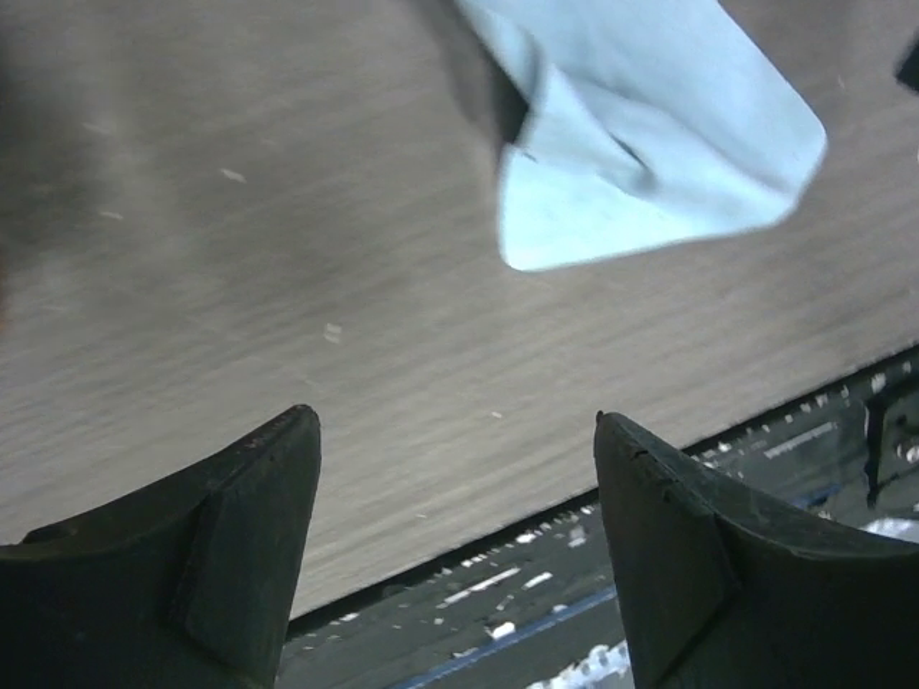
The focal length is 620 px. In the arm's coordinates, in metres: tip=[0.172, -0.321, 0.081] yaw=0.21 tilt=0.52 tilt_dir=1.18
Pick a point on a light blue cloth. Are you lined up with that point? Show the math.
Light blue cloth: at (665, 154)
Where the gripper would land: (394, 318)
Gap right in the image ≈ 0.078 m
Gap up in the image ≈ 0.053 m
Image right, in the arm's axes = (cos(yaw), sin(yaw)) = (cos(0.21), sin(0.21)) = (0.978, 0.208)
Image up, in the arm's axes = (-sin(yaw), cos(yaw)) = (-0.208, 0.978)
Move = gap right · image right + gap up · image up = 0.078 · (0.978, 0.208) + 0.053 · (-0.208, 0.978) = (0.065, 0.068) m
Target = tip + move = (0.172, -0.321) + (0.065, 0.068) = (0.237, -0.253) m
Length of the move = √(0.065² + 0.068²) = 0.094 m
Lined up (within 0.02 m)? 0.094 ≥ 0.02, so no
